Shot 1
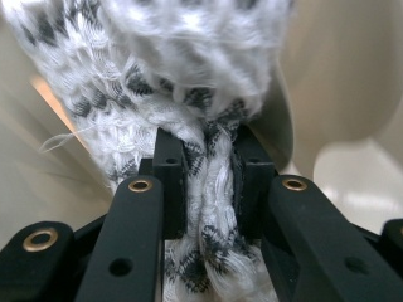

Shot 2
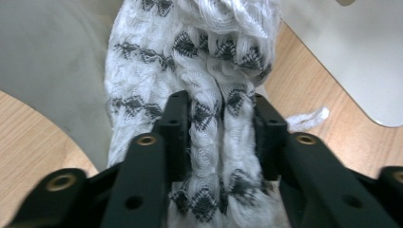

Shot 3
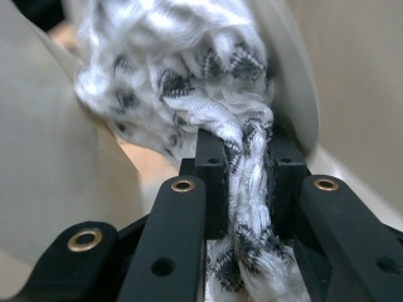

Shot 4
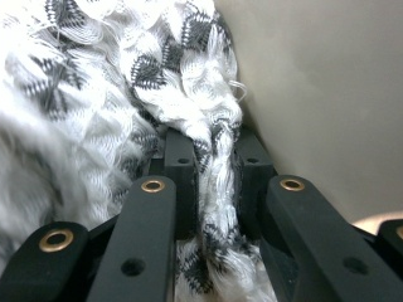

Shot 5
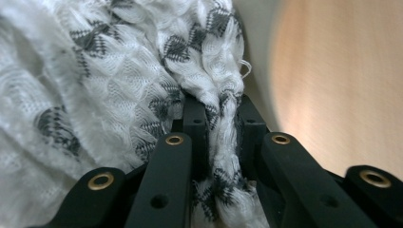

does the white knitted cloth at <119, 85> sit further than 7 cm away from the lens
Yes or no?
yes

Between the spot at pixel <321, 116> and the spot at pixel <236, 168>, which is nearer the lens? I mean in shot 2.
That would be the spot at pixel <236, 168>.

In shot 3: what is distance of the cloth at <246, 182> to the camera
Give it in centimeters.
The camera is 9 cm from the cloth at <246, 182>.

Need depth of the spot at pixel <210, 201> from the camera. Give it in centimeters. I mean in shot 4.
Somewhere near 9 cm.

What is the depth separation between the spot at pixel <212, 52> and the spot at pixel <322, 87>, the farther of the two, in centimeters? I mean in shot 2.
Close to 3 cm.

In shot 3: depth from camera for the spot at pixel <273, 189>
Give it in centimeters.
Depth: 8 cm.

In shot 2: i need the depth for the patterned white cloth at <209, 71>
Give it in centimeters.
10 cm from the camera.

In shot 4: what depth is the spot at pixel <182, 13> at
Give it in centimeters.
The depth is 10 cm.

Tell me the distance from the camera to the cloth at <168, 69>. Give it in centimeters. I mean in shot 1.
Roughly 9 cm from the viewpoint.

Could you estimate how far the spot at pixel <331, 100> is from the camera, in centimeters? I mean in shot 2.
Depth: 12 cm.

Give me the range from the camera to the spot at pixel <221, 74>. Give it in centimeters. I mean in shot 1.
That's 8 cm.

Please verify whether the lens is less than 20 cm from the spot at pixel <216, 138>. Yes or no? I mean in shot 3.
yes

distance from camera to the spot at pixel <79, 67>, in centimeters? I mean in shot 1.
Roughly 10 cm.

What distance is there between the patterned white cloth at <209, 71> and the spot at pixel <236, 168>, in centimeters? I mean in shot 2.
I get 4 cm.

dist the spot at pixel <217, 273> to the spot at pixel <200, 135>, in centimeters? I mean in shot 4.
Roughly 4 cm in a straight line.

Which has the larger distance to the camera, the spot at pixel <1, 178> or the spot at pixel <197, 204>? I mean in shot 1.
Probably the spot at pixel <1, 178>.

